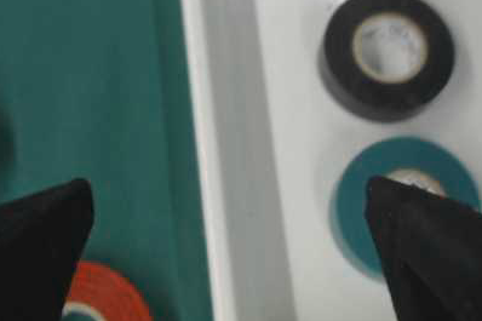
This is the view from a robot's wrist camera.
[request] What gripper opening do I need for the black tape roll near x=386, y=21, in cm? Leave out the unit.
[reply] 6.5
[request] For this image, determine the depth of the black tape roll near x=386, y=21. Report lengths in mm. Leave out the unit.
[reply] 397
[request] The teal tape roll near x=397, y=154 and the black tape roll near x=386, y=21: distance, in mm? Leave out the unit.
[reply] 71
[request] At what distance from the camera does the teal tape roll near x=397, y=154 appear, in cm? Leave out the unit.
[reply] 37.7
